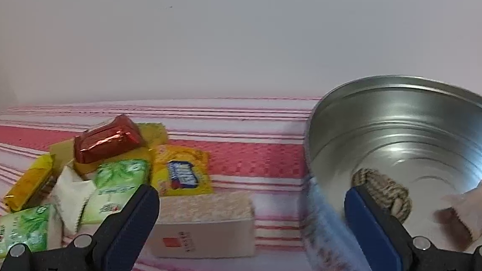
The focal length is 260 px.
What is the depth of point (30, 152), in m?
0.29
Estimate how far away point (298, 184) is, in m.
0.23
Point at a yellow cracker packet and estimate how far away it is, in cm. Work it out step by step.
Pixel: (179, 168)
Endpoints: (152, 170), (207, 169)
Span in pixels = sqrt((207 - 152)^2 + (170 - 169)^2) = 55 px
True span ≈ 4.7 cm
Distance from the camera = focal length * true span / span in pixels = 260 * 4.7 / 55 = 22.2 cm
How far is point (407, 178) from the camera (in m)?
0.22
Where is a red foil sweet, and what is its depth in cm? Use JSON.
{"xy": [118, 137], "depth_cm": 22.5}
